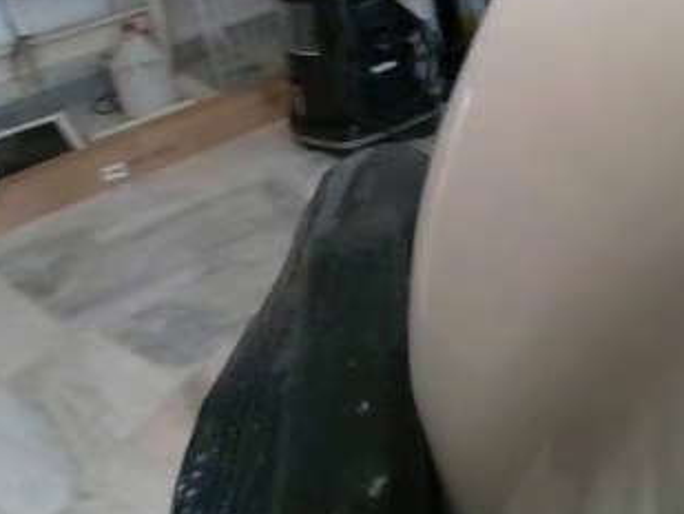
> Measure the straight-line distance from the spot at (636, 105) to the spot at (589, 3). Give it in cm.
0.8
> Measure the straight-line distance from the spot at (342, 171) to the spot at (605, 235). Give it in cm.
3.8
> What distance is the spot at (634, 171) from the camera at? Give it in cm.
6.5
